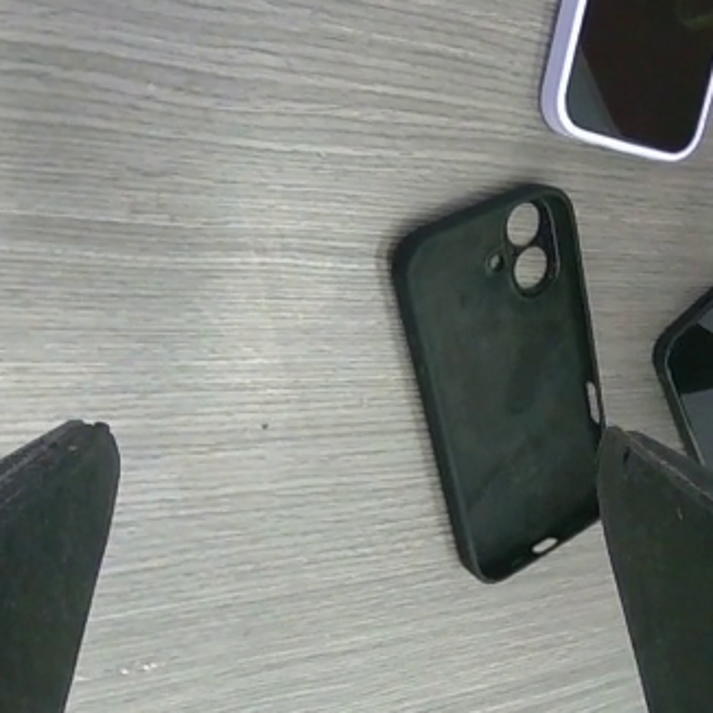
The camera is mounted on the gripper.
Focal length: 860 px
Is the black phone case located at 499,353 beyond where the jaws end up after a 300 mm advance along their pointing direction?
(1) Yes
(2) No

(2) No

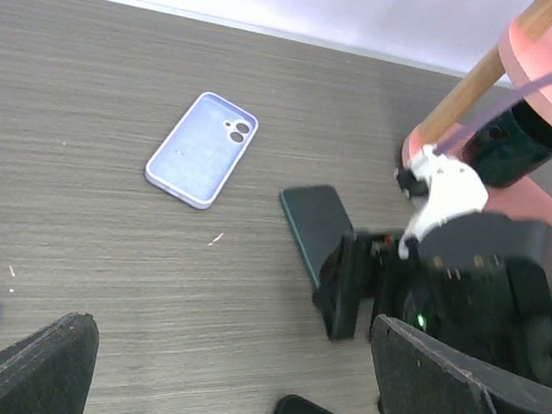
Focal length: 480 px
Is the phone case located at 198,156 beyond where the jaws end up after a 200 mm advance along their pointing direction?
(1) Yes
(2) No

(1) Yes

